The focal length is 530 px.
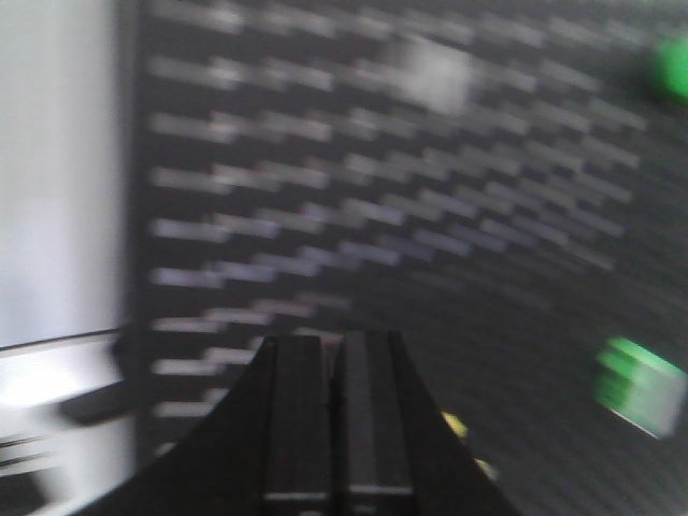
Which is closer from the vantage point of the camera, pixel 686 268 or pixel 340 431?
pixel 340 431

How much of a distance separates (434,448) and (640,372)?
265mm

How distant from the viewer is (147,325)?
171mm

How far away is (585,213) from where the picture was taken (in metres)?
0.242

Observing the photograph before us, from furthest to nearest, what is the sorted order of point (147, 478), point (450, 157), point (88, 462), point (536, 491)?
point (536, 491)
point (88, 462)
point (450, 157)
point (147, 478)

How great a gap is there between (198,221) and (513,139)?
0.425 ft

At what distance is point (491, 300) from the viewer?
0.230 m

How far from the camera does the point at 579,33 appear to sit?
215 mm

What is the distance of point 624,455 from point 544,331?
11.8 centimetres

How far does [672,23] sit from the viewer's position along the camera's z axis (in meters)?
0.235

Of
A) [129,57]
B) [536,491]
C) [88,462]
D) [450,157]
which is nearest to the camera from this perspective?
[129,57]

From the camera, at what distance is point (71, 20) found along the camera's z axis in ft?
0.567

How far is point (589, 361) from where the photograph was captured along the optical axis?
26.9cm

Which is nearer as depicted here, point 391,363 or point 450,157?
point 391,363

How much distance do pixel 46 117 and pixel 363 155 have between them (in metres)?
0.117

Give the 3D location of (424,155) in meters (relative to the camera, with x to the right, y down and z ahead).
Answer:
(0.035, -0.030, 0.200)

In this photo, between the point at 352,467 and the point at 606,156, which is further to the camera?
the point at 606,156

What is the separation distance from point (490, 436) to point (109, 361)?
173 millimetres

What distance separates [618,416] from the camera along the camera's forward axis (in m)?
0.291

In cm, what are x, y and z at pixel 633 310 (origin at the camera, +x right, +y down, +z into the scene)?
(15.5, 3.9, 27.4)

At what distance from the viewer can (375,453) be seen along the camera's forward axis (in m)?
0.076

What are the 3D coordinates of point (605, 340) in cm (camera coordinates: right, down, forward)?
(13.9, 5.3, 27.0)

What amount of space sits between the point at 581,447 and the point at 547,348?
0.073 meters
